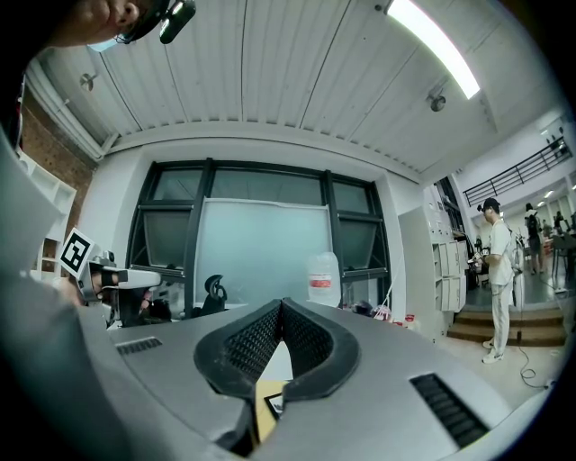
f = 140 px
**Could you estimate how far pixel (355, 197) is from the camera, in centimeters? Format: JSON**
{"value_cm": 210.4}

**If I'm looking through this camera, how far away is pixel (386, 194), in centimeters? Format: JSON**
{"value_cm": 181.9}

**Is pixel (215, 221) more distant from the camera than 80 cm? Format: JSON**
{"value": true}

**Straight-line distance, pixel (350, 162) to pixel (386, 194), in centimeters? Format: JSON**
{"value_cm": 78.8}

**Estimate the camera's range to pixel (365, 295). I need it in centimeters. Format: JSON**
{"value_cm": 189.2}

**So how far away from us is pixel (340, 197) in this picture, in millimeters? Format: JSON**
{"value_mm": 2033}

